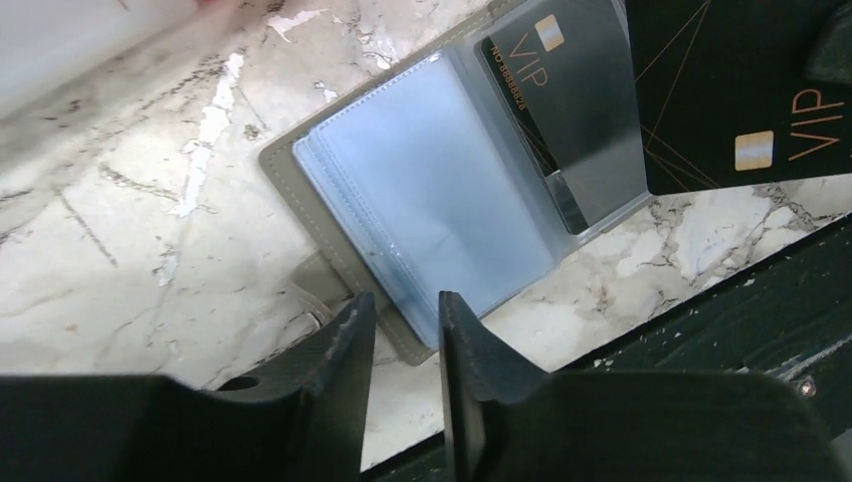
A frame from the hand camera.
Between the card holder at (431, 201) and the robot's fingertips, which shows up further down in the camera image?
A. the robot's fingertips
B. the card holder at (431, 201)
A
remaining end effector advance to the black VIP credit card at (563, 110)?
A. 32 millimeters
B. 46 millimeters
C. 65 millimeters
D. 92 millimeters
C
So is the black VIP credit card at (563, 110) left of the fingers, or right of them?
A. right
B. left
A
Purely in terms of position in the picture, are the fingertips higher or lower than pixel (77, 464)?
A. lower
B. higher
B
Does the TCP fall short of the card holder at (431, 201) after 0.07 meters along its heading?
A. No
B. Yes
A
